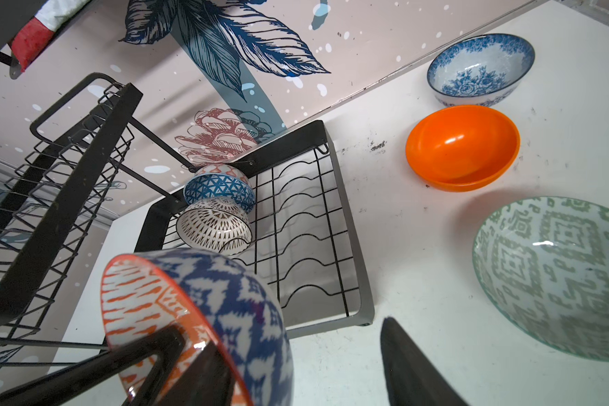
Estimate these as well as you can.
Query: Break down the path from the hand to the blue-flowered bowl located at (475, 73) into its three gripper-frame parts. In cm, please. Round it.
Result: right: 25 cm, up: 9 cm, forward: 34 cm
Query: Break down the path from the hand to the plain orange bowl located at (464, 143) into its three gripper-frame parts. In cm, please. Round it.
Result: right: 19 cm, up: 1 cm, forward: 23 cm
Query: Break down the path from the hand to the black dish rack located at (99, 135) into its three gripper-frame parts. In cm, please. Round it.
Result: left: 22 cm, up: 3 cm, forward: 18 cm
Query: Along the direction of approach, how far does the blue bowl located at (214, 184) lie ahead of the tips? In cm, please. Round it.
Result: 28 cm
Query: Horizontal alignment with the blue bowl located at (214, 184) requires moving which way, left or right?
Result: left
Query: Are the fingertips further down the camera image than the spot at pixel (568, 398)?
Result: no
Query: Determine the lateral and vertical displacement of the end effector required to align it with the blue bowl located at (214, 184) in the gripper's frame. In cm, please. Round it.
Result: left: 16 cm, down: 6 cm
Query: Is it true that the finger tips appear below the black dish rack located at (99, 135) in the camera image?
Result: yes
